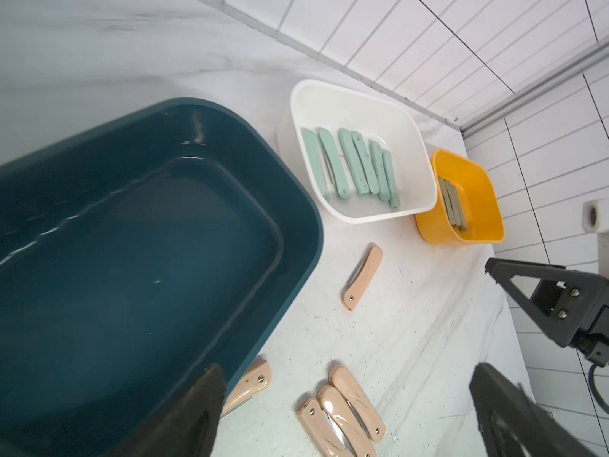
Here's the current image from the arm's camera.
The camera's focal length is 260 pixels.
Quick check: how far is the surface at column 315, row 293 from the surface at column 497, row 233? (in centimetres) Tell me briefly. Somewhere around 45.2 centimeters.
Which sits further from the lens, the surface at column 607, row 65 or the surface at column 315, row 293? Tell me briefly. The surface at column 607, row 65.
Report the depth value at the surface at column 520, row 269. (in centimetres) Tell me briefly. 22.5 centimeters.
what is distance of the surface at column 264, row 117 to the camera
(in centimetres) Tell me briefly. The camera is 32.4 centimeters from the surface at column 264, row 117.
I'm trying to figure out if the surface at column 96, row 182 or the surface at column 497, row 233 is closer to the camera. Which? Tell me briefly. The surface at column 96, row 182 is nearer the lens.
